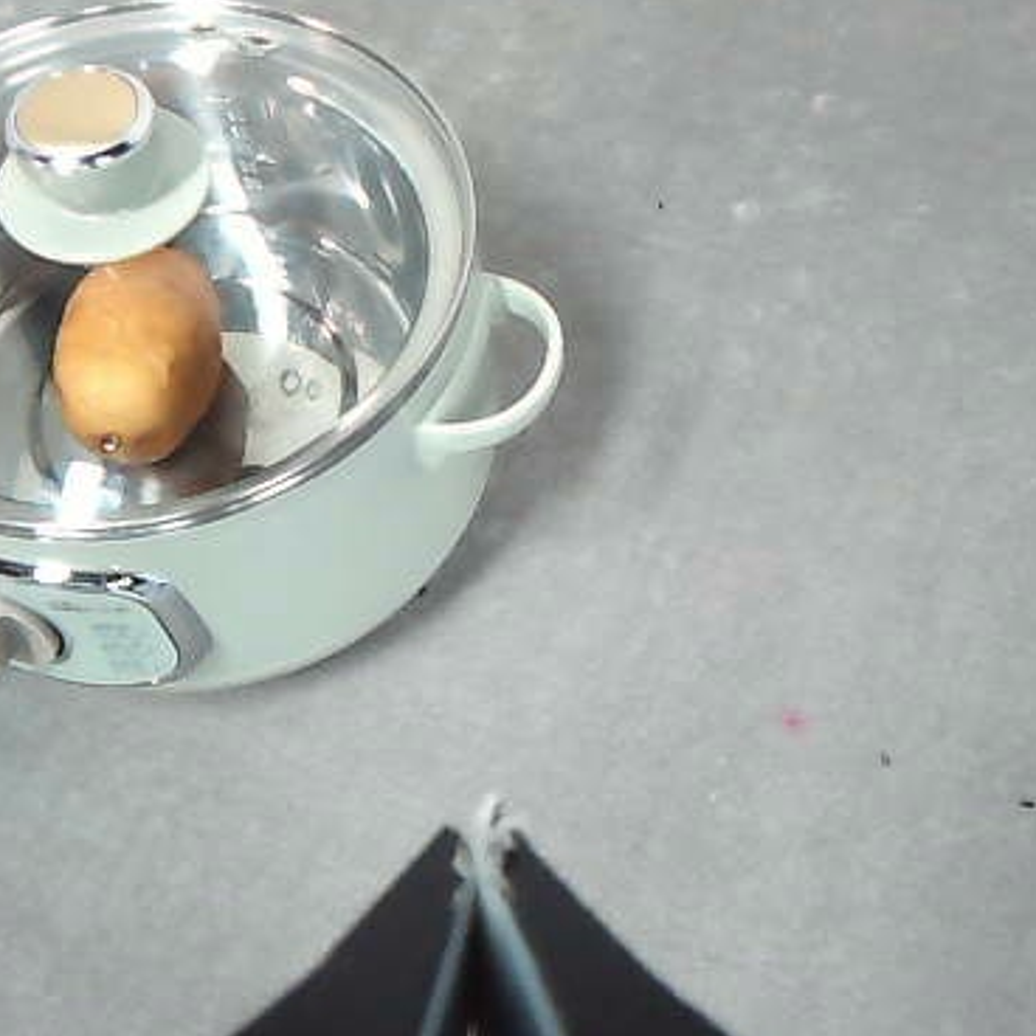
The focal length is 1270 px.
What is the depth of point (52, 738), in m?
0.502
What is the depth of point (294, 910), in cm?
47.0
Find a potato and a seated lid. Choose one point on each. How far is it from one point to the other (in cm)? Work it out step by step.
Potato: pixel (136, 358), depth ≈ 45.1 cm
Seated lid: pixel (85, 187), depth ≈ 41.2 cm
Gap across the image ≈ 4.8 cm
Depth gap = 45.1 - 41.2 = 3.9 cm
Total distance = √(gap across the image² + depth gap²) = √(4.8² + 3.9²) = 6.2 cm
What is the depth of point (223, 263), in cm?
52.2
